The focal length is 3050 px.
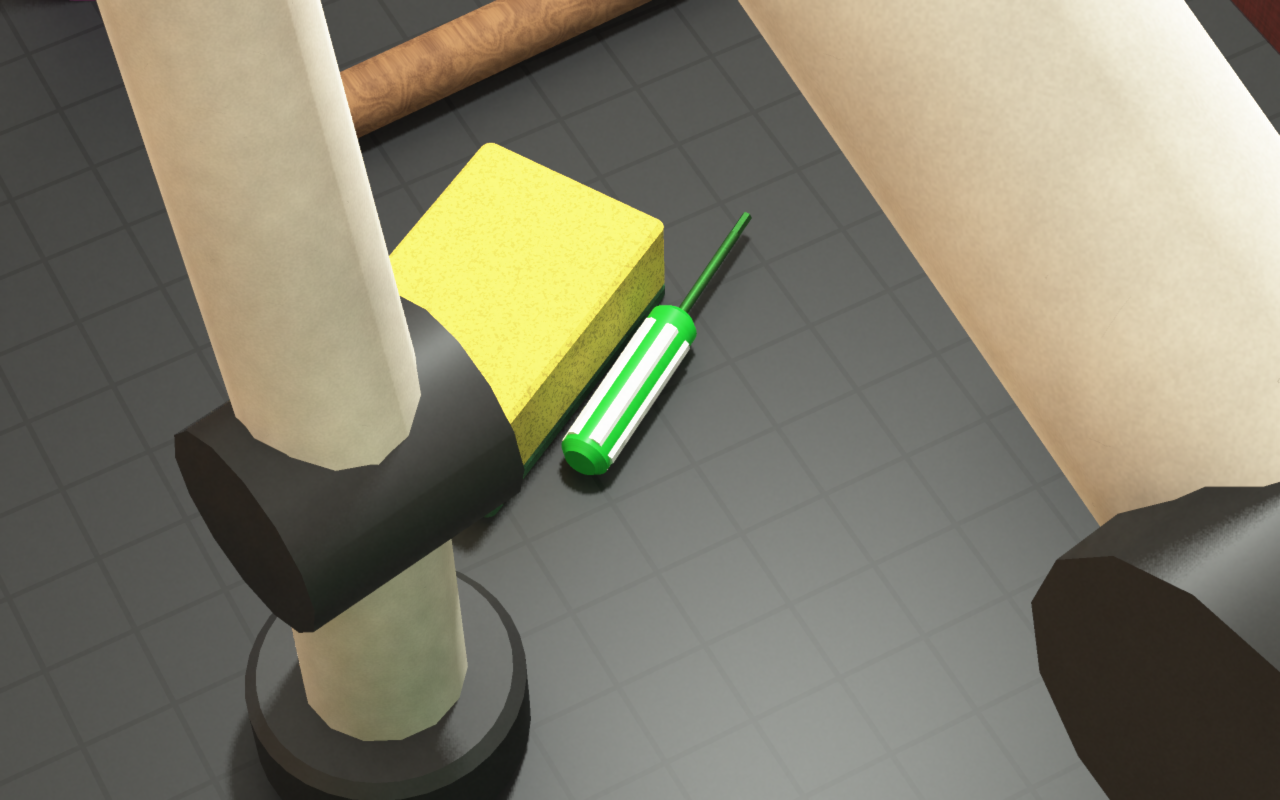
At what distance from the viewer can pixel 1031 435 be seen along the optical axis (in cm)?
103.8

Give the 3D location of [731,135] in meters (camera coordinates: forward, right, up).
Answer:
(1.120, 0.034, 0.097)

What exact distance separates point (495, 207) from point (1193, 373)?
66.0 centimetres

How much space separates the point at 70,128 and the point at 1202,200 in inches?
30.69

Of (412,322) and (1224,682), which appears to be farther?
(412,322)

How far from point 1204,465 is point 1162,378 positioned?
0.01 m

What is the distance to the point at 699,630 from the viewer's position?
0.99 meters

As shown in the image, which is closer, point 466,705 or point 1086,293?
point 1086,293

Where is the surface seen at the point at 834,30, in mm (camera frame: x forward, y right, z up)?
(420, 27, 51)

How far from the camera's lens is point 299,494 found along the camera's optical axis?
818 mm

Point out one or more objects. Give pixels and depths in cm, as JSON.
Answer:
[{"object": "screwdriver", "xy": [638, 376], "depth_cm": 103.3}]

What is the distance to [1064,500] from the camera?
102.2 centimetres

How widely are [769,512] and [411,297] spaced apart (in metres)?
0.14

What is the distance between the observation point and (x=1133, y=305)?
0.41 metres

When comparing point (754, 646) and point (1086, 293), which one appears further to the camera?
point (754, 646)

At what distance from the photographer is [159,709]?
0.98 m

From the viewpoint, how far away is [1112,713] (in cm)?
42.7

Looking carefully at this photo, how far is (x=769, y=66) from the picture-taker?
1.14 metres
